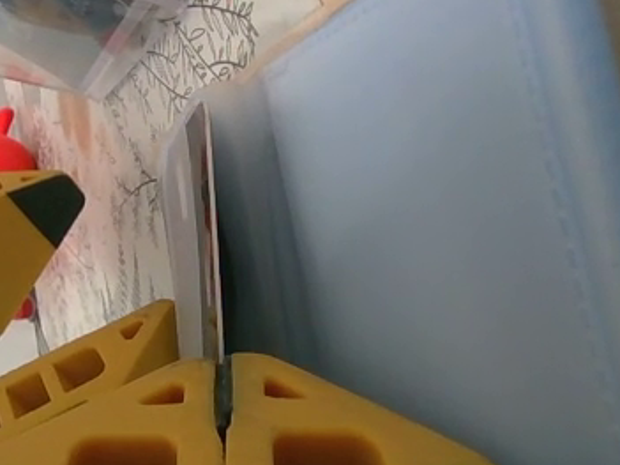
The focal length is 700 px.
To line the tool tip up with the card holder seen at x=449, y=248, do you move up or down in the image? Up
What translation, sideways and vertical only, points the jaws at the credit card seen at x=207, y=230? 0.3 cm left and 0.8 cm up
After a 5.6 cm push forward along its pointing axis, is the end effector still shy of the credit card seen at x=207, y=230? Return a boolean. False
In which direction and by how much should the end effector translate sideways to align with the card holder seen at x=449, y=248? 2.4 cm right
